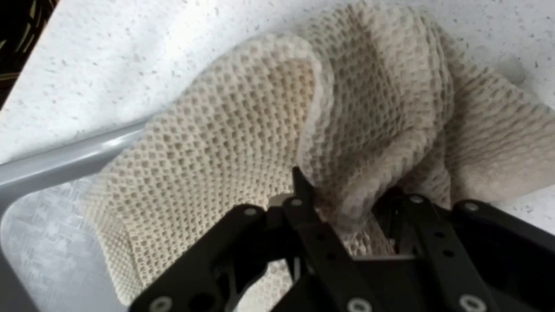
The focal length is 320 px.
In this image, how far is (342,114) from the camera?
5.13 inches

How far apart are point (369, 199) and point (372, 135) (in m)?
0.028

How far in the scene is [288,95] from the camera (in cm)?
13.7

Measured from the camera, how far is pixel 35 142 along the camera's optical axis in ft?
0.580

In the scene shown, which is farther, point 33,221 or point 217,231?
point 33,221

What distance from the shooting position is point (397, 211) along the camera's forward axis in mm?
123

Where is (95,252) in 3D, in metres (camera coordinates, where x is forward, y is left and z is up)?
(0.194, 0.113, -0.061)

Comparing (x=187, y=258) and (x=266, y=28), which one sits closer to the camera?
(x=187, y=258)

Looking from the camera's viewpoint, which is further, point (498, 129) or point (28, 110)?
point (28, 110)

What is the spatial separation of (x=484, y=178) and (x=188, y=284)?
146 millimetres

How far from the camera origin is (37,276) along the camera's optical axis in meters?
0.197

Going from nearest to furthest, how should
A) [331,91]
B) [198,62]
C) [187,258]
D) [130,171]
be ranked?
[187,258] → [331,91] → [130,171] → [198,62]

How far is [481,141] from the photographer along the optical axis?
0.144 meters

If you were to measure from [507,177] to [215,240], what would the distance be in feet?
0.460

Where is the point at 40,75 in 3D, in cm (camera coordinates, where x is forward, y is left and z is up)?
(16.7, 12.7, 4.1)

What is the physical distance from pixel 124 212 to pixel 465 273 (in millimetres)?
144

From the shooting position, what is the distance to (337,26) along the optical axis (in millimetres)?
127

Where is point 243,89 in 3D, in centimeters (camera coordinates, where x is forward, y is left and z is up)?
(13.4, 1.5, 2.7)

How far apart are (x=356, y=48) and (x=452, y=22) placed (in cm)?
7.8

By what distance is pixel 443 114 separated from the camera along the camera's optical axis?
133 mm

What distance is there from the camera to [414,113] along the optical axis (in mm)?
136

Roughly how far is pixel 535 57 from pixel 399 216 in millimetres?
136

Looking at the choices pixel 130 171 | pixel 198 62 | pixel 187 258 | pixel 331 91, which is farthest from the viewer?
pixel 198 62
